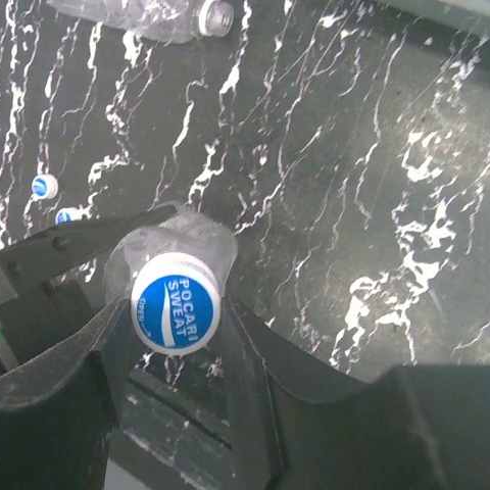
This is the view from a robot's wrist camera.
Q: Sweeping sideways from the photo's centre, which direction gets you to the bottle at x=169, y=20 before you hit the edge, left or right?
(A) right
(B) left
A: B
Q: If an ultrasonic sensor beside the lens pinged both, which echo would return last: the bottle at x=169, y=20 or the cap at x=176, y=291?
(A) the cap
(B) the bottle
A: B
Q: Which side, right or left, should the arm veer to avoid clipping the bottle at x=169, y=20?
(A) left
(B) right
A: B
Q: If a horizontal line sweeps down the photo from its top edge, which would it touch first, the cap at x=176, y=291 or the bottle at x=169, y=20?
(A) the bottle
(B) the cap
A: A
